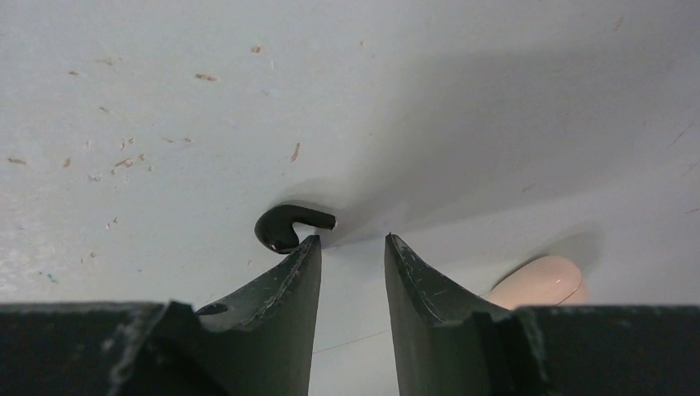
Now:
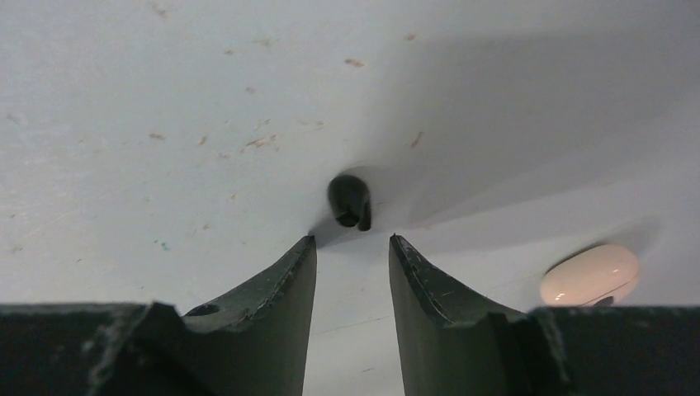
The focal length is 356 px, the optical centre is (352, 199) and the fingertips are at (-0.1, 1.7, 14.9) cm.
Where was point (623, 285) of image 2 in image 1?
[571, 295]
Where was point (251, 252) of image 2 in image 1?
[150, 279]
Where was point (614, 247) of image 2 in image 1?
[556, 257]
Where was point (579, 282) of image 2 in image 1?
[525, 295]
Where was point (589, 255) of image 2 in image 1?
[532, 267]
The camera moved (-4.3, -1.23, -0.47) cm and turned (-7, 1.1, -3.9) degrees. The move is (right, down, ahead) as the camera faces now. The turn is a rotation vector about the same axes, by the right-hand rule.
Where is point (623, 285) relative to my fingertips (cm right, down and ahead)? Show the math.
Same point in image 1: (571, 295)
Lens distortion: small
With the camera's turn undone = (571, 295) rotated by (7, -1.1, 3.9) degrees = (551, 263)
Parallax in x = 551 - 623 = -72 px
Pixels from centre = 551 - 352 = 199 px
Depth = (focal length × move right - pixels from centre × move ahead) / parallax = (356 × (-4.3) - 199 × (-0.47)) / (-72) = (-1530.8 - (-93.53)) / (-72) = -1437.27 / (-72) = 20.0 cm
Right of the camera ≈ 15.4 cm
Down from the camera ≈ 4.9 cm
Offset = (right, down, depth) - fingertips = (15.4, 4.9, 20.0) - (-0.1, 1.7, 14.9) = (15.5, 3.2, 5.1) cm
Is that point where the fingertips would close? no
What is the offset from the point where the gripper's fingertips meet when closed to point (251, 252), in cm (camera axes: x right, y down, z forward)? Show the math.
Same point in image 1: (150, 279)
Lens distortion: small
With the camera's turn undone = (150, 279) rotated by (7, -1.1, 3.9) degrees = (141, 221)
Parallax in x = 141 - 251 = -110 px
Pixels from centre = 141 - 352 = -211 px
Depth = (focal length × move right - pixels from centre × move ahead) / parallax = (356 × (-4.3) - (-211) × (-0.47)) / (-110) = (-1530.8 - 99.17) / (-110) = -1629.97 / (-110) = 14.8 cm
Right of the camera = (x - centre x) × depth / focal length = (251 - 352) × 14.8 / 356 = -4.2 cm
Down from the camera = (y - centre y) × depth / focal length = (252 - 199) × 14.8 / 356 = 2.2 cm
Offset = (right, down, depth) - fingertips = (-4.2, 2.2, 14.8) - (-0.1, 1.7, 14.9) = (-4.1, 0.5, -0.1) cm
Is that point where the fingertips would close? maybe
